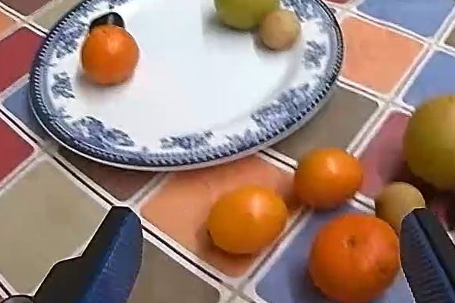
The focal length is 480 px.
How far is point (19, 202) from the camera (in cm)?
24.6
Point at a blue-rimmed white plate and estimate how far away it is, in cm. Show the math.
Location: (209, 93)
Endpoints: (30, 98), (340, 34)
Size in the image = √((340 - 30)² + (98 - 34)²) = 317 px
True size ≈ 21.7 cm
Depth = focal length × true size / size in the image = 480 × 21.7 / 317 = 32.9 cm
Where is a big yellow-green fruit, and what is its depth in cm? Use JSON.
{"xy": [450, 139], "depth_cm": 22.4}
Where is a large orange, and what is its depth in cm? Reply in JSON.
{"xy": [355, 253], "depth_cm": 18.8}
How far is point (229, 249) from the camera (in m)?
0.213
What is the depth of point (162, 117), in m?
0.288
